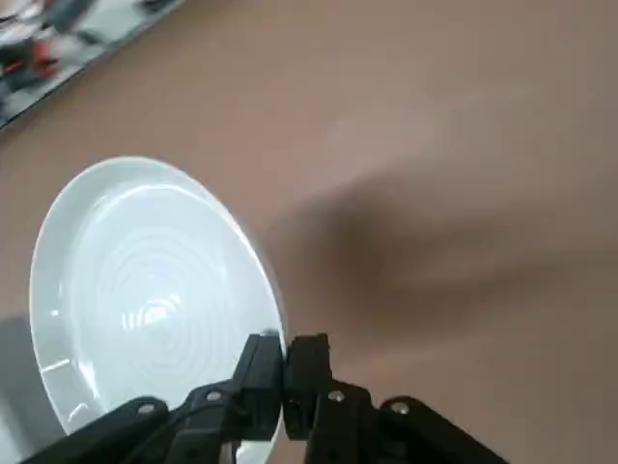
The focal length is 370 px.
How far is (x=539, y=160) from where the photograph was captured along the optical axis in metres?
0.370

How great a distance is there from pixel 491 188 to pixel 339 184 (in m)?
0.165

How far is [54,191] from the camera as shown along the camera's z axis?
0.614 meters

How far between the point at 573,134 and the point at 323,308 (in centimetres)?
32.6

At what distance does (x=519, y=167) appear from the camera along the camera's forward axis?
0.377 meters

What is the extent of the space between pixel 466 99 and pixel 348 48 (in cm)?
14.2

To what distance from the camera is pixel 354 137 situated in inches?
16.97

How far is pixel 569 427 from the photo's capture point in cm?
39.6

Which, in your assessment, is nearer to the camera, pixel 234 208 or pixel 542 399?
pixel 542 399

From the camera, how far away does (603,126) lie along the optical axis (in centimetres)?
34.7

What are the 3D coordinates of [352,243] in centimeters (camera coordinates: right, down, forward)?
(4.9, 0.9, 45.0)

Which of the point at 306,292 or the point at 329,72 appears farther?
the point at 306,292

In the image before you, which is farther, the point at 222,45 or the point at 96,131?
the point at 96,131

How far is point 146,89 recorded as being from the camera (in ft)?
1.714

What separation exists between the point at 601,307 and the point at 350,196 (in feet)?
0.921

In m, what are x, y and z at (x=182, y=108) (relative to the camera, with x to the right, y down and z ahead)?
(-0.176, -0.173, 0.506)

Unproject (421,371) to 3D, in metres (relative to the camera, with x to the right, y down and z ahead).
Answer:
(0.130, 0.162, 0.443)

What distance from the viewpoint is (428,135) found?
403mm

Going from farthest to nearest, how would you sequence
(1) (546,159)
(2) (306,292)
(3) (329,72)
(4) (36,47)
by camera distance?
(4) (36,47), (2) (306,292), (3) (329,72), (1) (546,159)

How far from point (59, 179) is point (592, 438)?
802 millimetres

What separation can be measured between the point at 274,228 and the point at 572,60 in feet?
1.176

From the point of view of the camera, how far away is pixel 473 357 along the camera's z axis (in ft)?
1.378

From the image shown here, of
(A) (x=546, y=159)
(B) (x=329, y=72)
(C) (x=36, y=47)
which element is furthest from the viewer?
(C) (x=36, y=47)
